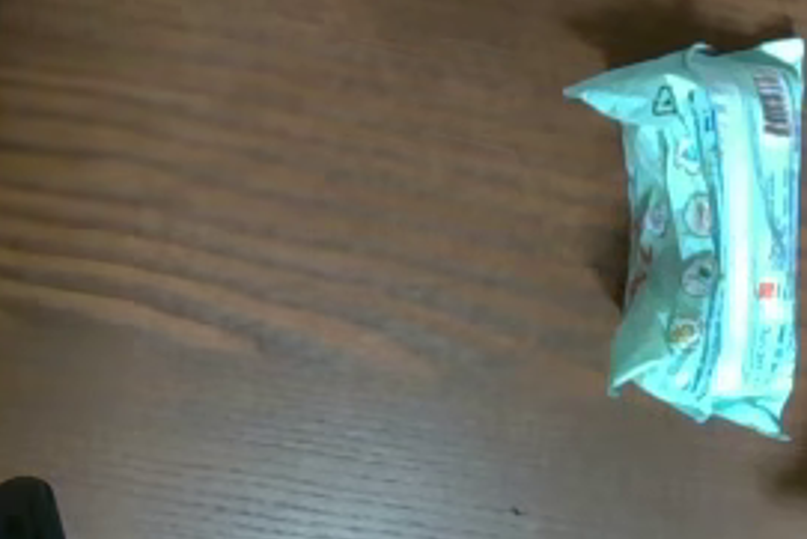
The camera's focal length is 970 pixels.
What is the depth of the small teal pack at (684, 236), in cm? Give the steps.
Actual span ≈ 10.7 cm
Opposite edges: (684, 52), (684, 412)
Span in pixels = 412 − 52 = 360 px
Distance = focal length × actual span / span in pixels = 970 × 10.7 / 360 = 28.8 cm
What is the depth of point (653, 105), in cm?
28.1
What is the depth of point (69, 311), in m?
0.309
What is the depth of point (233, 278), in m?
0.312
